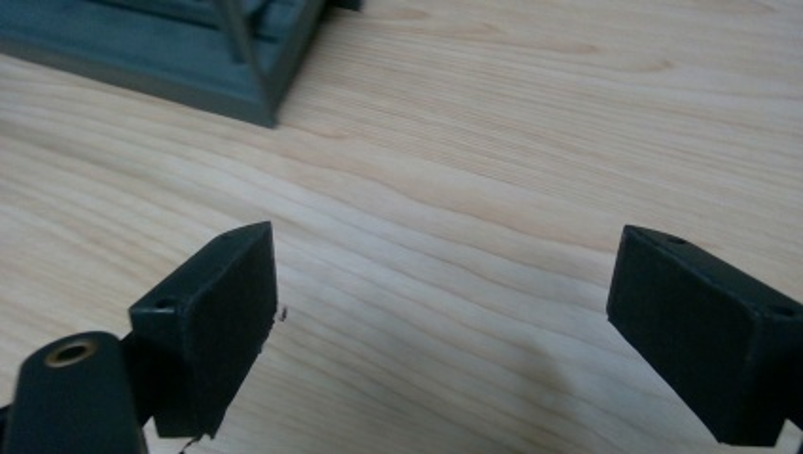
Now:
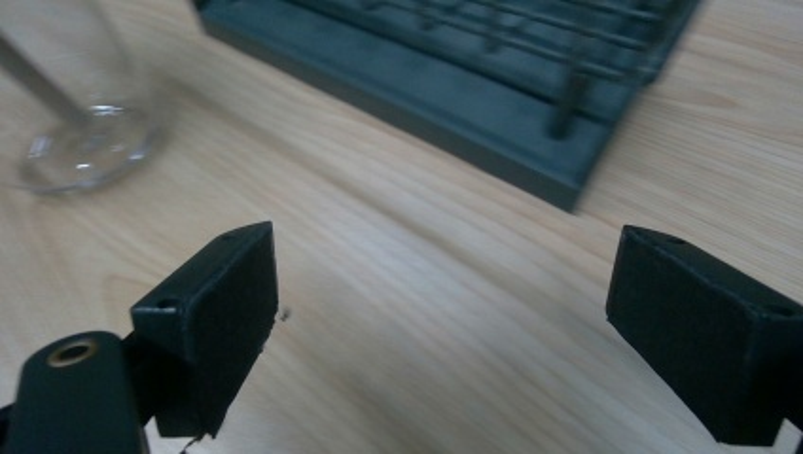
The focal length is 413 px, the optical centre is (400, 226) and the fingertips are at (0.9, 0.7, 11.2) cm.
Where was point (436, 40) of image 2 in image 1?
out of view
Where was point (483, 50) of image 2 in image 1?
out of view
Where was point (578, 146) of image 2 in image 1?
[261, 66]
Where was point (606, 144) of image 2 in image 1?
[302, 62]
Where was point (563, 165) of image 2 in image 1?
[248, 85]
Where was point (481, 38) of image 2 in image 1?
out of view
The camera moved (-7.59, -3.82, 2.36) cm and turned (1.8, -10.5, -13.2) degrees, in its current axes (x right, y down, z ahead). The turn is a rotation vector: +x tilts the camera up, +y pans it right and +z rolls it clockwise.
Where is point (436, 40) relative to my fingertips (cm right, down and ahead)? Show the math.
Match in image 1: out of view, so can't triangulate
Estimated depth ~ 18.4 cm
Right of the camera = (x - centre x) * depth / focal length = (436 - 400) * 18.4 / 413 = 1.6 cm
Down from the camera = (y - centre y) * depth / focal length = (40 - 226) * 18.4 / 413 = -8.3 cm
From the fingertips = (right, down, depth) - fingertips = (1.6, -8.3, 18.4) - (0.9, 0.7, 11.2) = (0.7, -9.0, 7.2) cm
If I closed now, would that point be between the fingertips? no
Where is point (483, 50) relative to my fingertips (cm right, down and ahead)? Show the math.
Match in image 1: out of view, so can't triangulate
Estimated depth ~ 17.7 cm
Right of the camera = (x - centre x) * depth / focal length = (483 - 400) * 17.7 / 413 = 3.6 cm
Down from the camera = (y - centre y) * depth / focal length = (50 - 226) * 17.7 / 413 = -7.5 cm
From the fingertips = (right, down, depth) - fingertips = (3.6, -7.5, 17.7) - (0.9, 0.7, 11.2) = (2.7, -8.2, 6.5) cm
If I closed now, would that point be between the fingertips? no
